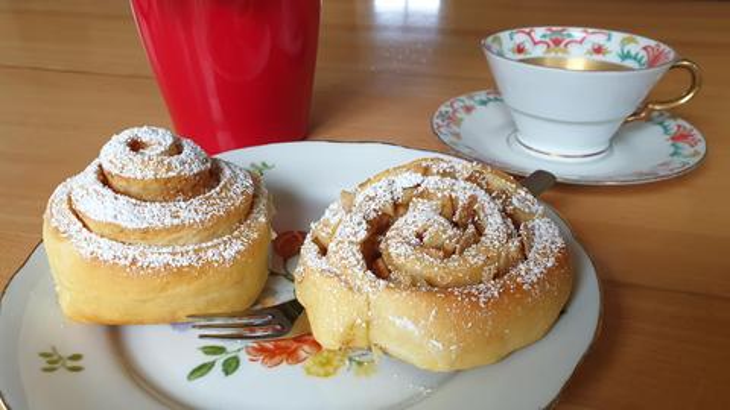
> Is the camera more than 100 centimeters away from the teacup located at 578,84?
No.
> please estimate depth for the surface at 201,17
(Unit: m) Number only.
0.455
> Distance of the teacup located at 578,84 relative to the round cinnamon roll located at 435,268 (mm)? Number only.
151
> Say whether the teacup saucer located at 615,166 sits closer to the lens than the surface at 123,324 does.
No.
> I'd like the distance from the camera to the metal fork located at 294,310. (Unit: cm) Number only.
38.6
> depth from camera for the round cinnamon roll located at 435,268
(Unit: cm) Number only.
35.6
